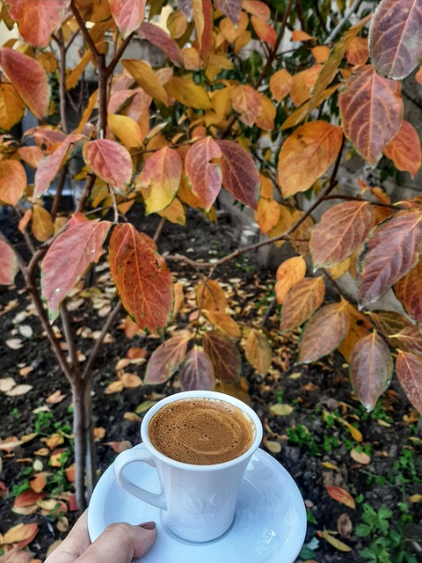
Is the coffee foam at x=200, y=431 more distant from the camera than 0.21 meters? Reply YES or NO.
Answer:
YES
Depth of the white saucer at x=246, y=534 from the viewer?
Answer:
36.8 centimeters
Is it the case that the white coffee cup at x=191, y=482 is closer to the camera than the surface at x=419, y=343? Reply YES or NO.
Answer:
YES
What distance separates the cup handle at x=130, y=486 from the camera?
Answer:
35.7 centimeters
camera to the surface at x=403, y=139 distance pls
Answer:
44.2 centimeters
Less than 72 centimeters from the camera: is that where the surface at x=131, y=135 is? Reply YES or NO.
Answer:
YES
